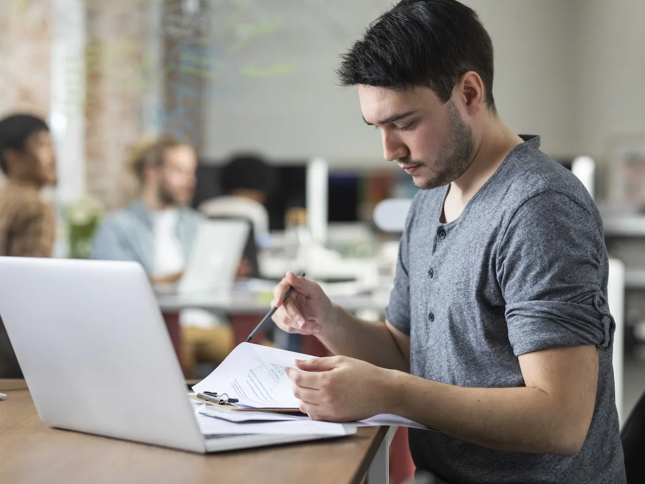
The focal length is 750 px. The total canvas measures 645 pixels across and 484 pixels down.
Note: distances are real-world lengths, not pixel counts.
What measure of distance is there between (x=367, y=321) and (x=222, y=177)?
389 centimetres

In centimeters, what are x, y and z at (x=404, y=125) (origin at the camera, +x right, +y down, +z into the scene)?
(12, -17, 111)

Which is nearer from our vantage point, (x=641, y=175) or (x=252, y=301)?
(x=252, y=301)

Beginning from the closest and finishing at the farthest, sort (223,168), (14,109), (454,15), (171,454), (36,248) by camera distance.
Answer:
(171,454) < (454,15) < (36,248) < (14,109) < (223,168)

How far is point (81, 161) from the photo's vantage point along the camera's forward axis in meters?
4.44

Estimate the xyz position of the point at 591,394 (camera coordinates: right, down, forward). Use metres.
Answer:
(0.34, 0.19, 0.95)

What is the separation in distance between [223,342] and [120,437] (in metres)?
2.75

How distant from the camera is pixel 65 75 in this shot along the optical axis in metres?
4.27

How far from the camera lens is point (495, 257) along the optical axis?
1.07 meters

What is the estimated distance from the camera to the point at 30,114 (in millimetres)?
3169

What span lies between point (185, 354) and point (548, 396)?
9.65 ft

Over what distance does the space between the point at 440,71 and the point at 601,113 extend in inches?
175

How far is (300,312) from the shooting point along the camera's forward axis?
122 centimetres

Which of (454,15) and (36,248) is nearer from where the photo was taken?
(454,15)

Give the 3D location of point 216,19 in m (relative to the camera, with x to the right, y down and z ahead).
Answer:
(-0.68, -1.42, 4.79)

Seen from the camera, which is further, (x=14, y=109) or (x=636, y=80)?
(x=636, y=80)

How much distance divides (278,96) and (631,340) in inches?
119

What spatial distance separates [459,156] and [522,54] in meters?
4.25

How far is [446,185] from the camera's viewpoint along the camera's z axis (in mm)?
1320

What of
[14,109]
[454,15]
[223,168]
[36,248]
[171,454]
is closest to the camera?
[171,454]

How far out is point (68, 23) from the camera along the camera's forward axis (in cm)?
433

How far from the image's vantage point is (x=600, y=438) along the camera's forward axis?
109 centimetres

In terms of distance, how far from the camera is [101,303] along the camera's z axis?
2.70 ft
